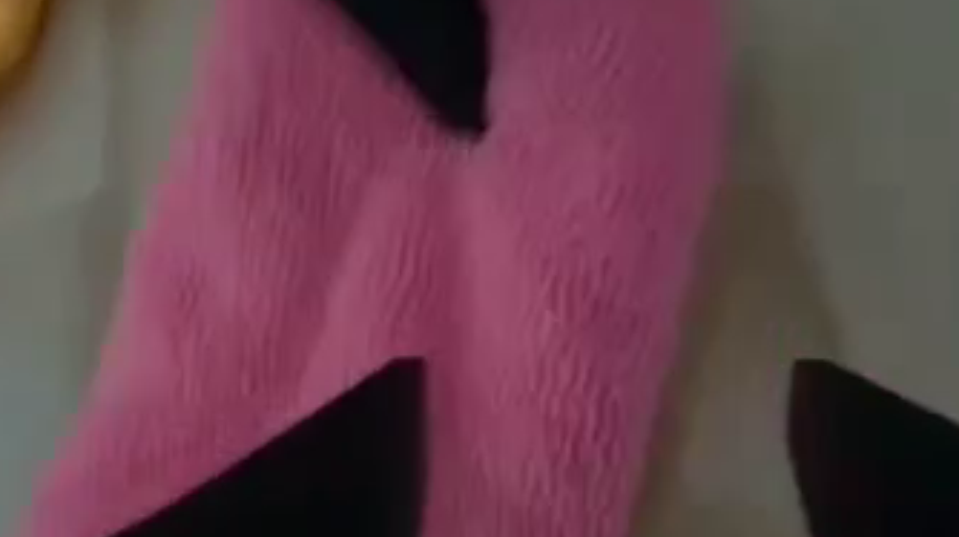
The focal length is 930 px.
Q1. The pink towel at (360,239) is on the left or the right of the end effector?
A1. left

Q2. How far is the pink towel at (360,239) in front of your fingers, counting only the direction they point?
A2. 5.4 centimeters

